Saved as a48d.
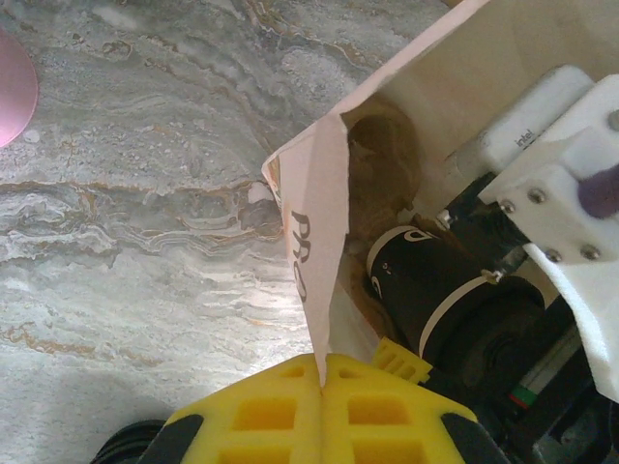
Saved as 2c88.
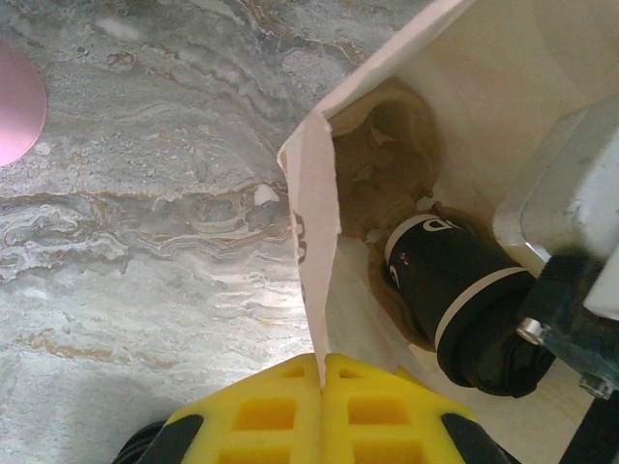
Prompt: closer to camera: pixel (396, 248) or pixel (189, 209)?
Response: pixel (396, 248)

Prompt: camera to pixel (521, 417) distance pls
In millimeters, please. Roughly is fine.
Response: approximately 187 millimeters

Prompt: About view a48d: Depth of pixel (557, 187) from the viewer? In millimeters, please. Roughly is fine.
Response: approximately 72 millimeters

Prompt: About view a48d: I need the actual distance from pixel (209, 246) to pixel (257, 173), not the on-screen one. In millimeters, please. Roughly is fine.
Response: approximately 74 millimeters

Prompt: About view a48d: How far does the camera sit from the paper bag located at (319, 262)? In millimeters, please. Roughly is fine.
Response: approximately 81 millimeters

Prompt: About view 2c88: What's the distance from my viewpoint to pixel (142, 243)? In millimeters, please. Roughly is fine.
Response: approximately 316 millimeters

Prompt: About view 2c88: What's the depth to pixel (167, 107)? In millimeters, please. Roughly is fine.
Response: approximately 317 millimeters

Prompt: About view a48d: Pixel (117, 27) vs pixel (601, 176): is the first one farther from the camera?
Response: yes

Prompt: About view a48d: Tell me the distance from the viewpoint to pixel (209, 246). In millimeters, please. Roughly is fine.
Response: approximately 322 millimeters

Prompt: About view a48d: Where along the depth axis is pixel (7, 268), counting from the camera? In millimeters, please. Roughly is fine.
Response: approximately 290 millimeters

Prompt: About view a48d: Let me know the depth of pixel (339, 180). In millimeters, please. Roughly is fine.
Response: approximately 78 millimeters

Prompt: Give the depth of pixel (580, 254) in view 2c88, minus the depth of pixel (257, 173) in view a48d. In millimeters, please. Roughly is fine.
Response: -263 millimeters

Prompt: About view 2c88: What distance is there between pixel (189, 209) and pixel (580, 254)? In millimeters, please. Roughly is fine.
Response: approximately 300 millimeters

